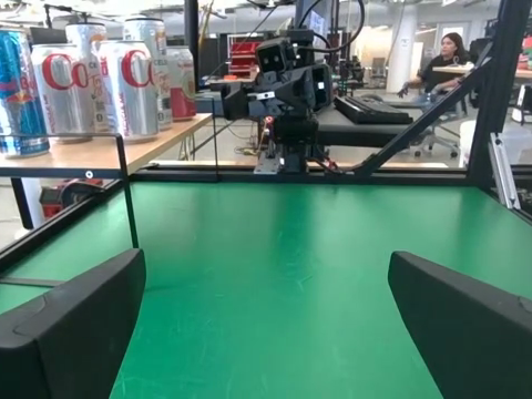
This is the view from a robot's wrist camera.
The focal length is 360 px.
Prompt: Depth to the Spindrift can near [180, 57], please. In millimeters, please. Digits only.
Response: 578

Prompt: If you stretched a string from the silver cola can near [125, 57] straight to the Spindrift can near [180, 57], how long would it be in millimeters? Digits only.
Response: 173

Prompt: How far into the scene is the silver cola can near [125, 57], counting from the camera in millimeters? Digits only.
Response: 422

Prompt: Please, the length of the silver cola can near [125, 57] in millimeters? Digits only.
Response: 117

Prompt: What would you say the width of the silver cola can near [125, 57] is in millimeters? Digits only.
Response: 59

